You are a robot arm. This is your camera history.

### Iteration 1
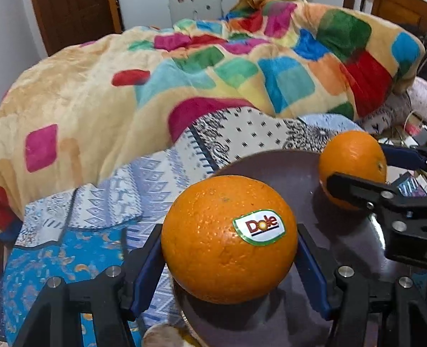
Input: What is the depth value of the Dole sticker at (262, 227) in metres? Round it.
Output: Around 0.08 m.
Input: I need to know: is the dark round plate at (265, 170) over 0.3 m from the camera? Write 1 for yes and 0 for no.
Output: 0

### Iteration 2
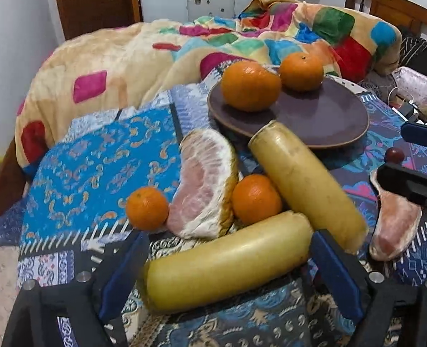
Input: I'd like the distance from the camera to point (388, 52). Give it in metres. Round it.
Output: Around 0.46 m.
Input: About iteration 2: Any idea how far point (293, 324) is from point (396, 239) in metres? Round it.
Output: Around 0.09 m.
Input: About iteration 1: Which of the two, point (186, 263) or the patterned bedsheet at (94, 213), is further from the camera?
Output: The patterned bedsheet at (94, 213).
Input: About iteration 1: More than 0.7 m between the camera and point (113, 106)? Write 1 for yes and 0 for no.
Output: 0
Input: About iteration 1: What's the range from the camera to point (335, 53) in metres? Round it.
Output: Around 0.46 m.
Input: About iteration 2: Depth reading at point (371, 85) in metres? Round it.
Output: Around 0.54 m.
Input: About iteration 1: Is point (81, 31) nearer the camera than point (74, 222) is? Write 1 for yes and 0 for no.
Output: 0
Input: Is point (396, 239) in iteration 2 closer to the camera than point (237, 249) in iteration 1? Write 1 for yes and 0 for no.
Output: 0
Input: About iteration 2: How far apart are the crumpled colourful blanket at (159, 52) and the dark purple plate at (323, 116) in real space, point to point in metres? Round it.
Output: Around 0.43 m.
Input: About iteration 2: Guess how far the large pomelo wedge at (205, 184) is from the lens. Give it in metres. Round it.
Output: Around 0.16 m.
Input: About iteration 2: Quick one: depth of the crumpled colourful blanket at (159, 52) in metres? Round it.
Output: Around 0.47 m.
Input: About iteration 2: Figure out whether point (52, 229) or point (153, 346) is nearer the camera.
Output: Point (153, 346).
